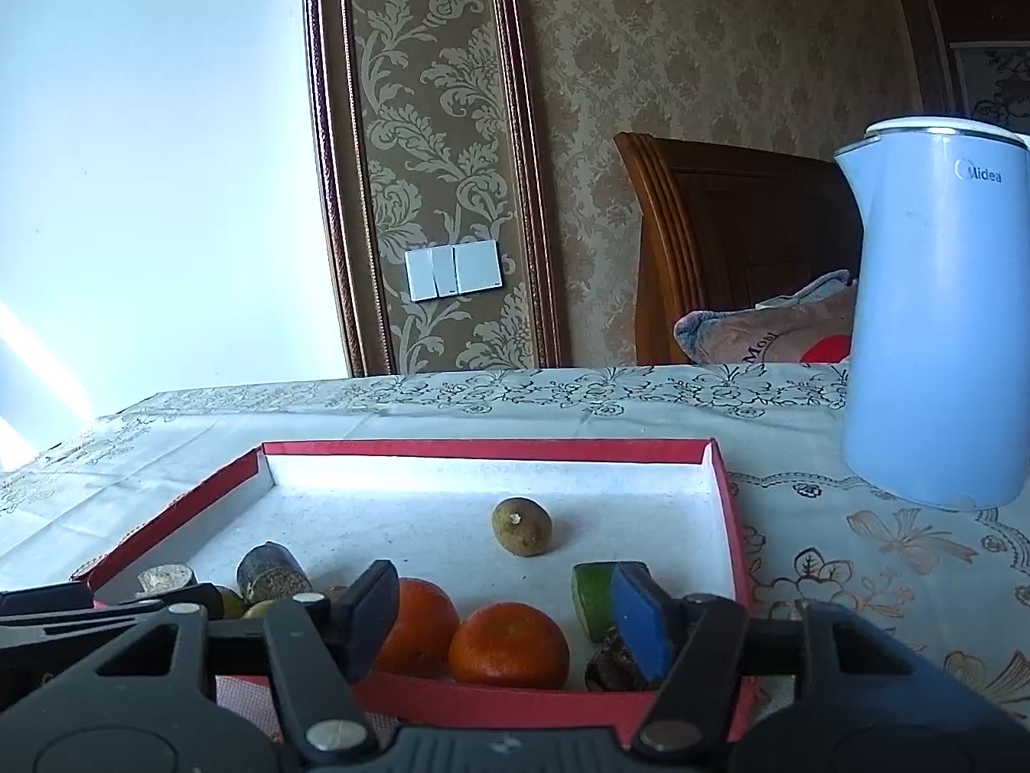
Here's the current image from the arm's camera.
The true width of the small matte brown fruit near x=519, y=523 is 3 cm.
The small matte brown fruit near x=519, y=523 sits 28 cm from the camera.
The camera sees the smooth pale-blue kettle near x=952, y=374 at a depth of 26 cm.
